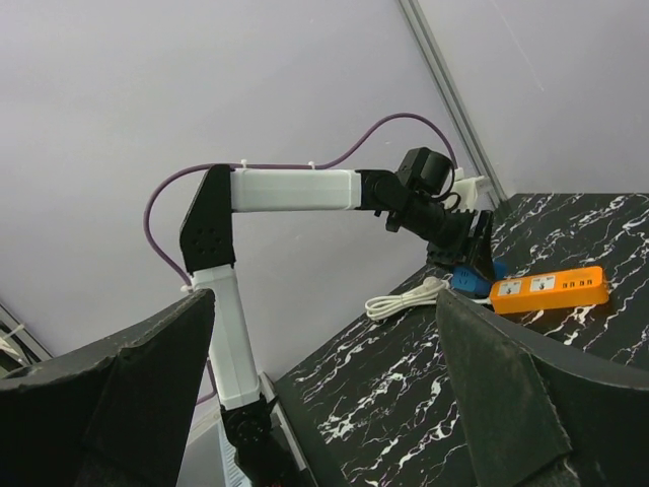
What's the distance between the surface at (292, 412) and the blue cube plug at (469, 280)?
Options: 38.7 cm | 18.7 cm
38.7 cm
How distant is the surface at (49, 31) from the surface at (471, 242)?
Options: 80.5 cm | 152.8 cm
80.5 cm
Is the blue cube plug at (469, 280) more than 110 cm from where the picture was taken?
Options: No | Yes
No
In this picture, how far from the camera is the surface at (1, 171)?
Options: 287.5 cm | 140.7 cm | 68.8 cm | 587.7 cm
68.8 cm
